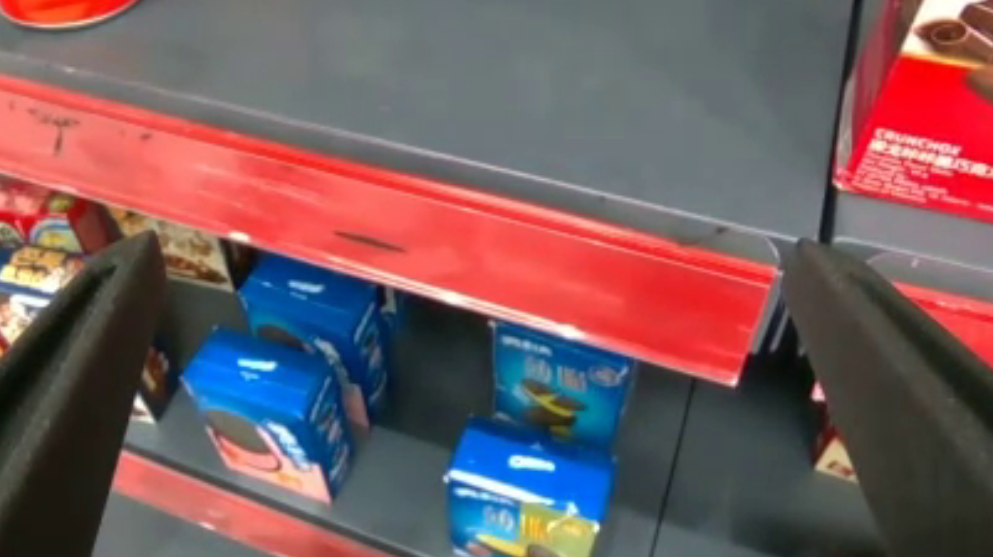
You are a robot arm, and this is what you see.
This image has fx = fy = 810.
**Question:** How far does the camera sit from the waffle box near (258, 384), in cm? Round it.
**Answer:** 56 cm

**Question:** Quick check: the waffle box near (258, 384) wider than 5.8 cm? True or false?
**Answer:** true

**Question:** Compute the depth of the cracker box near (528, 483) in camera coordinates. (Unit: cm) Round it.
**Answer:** 49 cm

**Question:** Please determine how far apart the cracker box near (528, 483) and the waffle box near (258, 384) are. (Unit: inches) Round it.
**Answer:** 8 in

